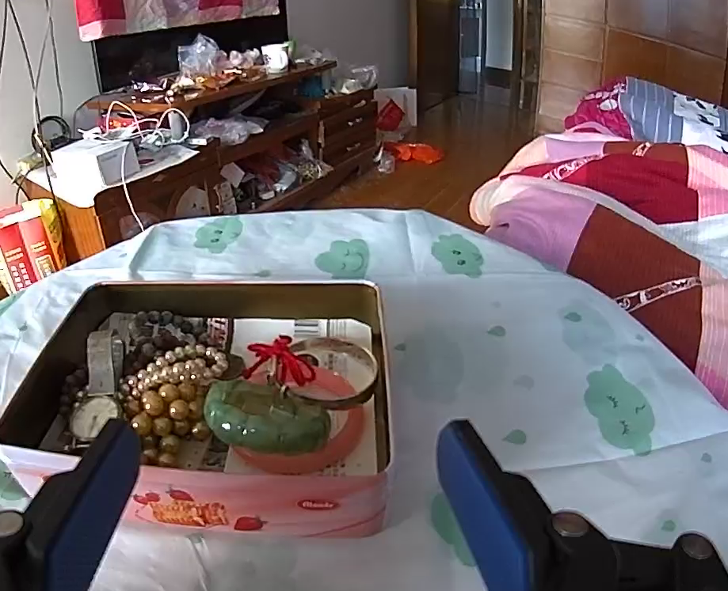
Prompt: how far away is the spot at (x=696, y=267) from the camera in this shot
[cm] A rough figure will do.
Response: Approx. 49 cm

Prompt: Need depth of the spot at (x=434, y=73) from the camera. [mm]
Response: Approx. 3256 mm

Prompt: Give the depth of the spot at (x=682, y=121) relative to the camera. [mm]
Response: Approx. 995 mm

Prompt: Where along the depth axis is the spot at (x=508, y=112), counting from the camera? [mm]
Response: Approx. 3546 mm

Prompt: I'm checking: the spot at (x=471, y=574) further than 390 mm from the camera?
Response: No

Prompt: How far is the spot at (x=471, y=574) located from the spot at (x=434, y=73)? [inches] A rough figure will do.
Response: Approx. 140 in

